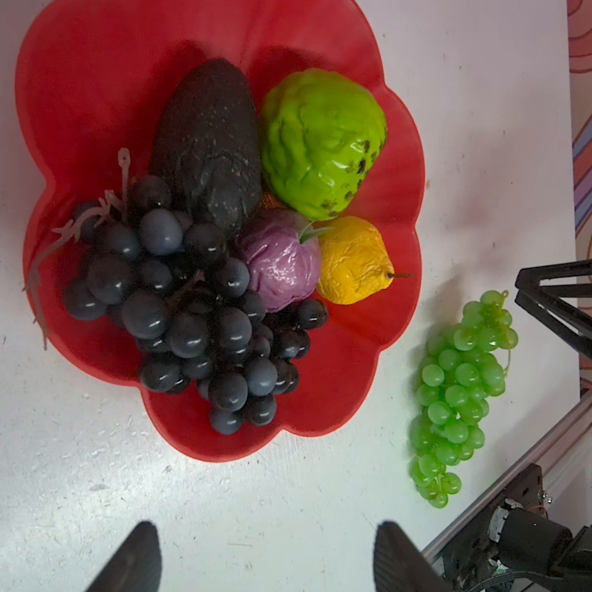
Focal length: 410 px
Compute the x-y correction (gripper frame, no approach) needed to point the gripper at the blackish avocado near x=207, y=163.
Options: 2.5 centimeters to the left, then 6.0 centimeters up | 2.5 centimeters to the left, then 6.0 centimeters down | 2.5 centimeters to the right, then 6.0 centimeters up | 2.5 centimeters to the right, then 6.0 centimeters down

2.5 centimeters to the left, then 6.0 centimeters up

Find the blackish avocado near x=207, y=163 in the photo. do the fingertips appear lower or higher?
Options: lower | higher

lower

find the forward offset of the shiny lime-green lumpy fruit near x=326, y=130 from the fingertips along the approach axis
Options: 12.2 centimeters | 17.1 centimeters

17.1 centimeters

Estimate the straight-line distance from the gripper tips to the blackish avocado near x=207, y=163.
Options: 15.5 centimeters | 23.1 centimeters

15.5 centimeters

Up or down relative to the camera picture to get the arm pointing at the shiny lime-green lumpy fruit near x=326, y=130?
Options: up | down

up

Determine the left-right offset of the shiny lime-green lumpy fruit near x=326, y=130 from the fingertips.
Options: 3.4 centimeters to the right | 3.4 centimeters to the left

3.4 centimeters to the right

